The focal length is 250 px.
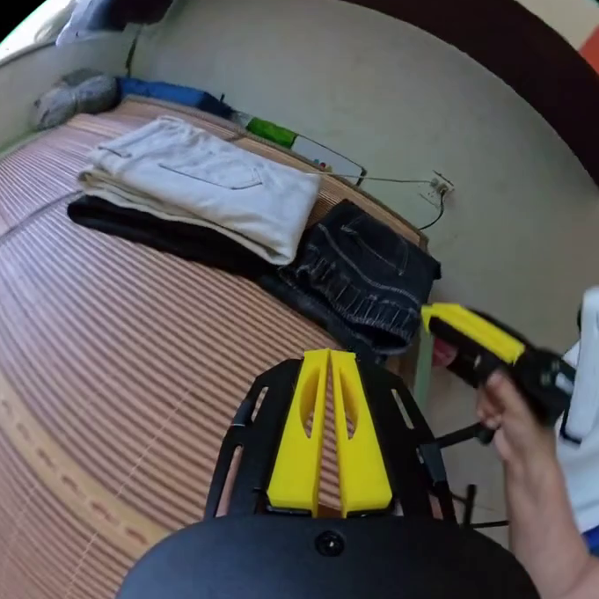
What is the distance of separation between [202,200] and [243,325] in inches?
7.52

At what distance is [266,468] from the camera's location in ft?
0.203

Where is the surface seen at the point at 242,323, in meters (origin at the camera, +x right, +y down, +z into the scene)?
(-0.076, 0.030, 0.325)

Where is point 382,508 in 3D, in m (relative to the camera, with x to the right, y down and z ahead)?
(0.022, 0.057, 0.048)

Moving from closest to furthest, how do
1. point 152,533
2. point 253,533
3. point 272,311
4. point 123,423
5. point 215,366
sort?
point 253,533
point 152,533
point 123,423
point 215,366
point 272,311

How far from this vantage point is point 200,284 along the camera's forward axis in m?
0.345

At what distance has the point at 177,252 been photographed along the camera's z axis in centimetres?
36.5

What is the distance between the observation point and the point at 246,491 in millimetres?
54

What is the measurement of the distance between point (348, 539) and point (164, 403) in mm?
255

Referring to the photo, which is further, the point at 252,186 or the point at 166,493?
the point at 252,186

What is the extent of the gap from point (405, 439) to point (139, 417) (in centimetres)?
26.1

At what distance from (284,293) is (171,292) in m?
0.161

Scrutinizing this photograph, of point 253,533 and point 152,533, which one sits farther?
point 152,533

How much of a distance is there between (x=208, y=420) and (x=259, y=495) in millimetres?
210

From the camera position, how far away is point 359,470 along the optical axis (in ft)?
0.195

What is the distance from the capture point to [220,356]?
0.931ft

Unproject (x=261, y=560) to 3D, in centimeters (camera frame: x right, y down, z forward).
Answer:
(-1.0, 5.4, 3.2)

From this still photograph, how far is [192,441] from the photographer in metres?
0.212

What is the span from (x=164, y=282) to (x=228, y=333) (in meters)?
0.124

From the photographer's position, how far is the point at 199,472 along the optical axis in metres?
0.193

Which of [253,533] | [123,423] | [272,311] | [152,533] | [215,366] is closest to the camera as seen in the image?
[253,533]

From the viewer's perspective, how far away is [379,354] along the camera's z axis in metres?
0.362

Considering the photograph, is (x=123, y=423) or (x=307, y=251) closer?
(x=123, y=423)
